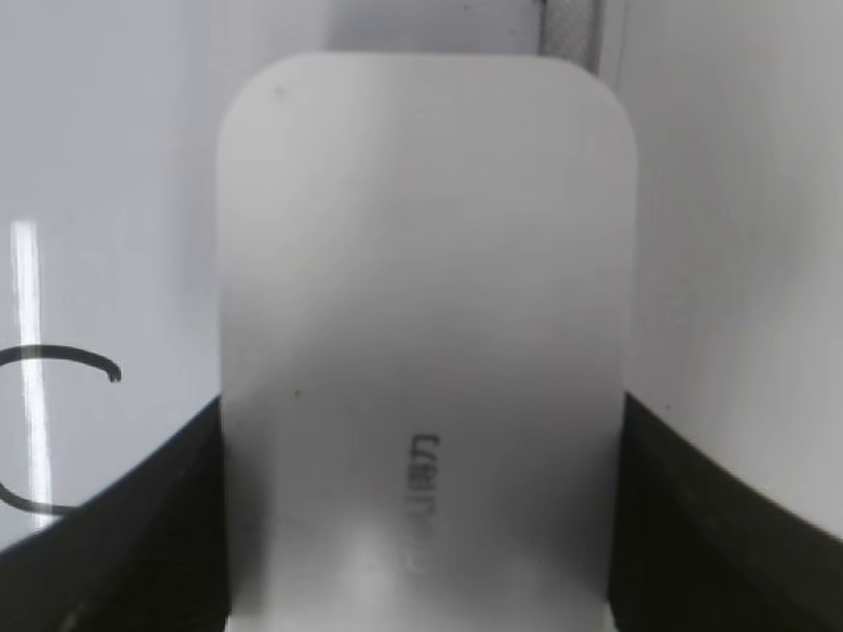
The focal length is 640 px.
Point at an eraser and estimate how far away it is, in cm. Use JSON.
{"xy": [422, 263], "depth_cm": 9.5}
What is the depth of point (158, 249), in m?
0.156
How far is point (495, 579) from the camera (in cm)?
10.2
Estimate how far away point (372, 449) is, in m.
0.099
